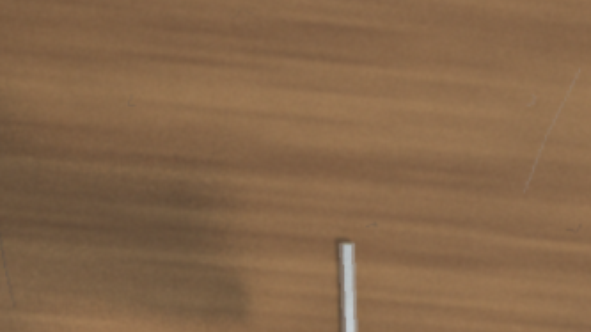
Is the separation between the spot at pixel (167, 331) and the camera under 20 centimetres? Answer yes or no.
Yes.

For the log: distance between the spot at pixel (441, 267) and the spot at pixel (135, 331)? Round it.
7 centimetres.

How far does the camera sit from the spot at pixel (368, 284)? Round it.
14 centimetres.

